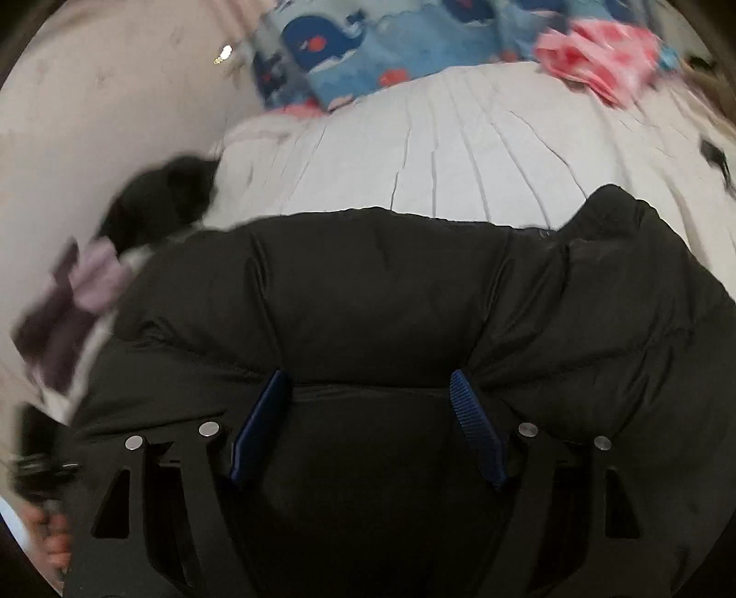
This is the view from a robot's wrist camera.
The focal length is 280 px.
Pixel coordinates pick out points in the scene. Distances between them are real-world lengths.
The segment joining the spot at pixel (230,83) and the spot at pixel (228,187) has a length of 0.589m.
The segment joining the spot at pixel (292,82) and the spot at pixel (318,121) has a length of 0.194m.
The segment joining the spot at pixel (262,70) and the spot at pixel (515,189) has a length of 0.945m.
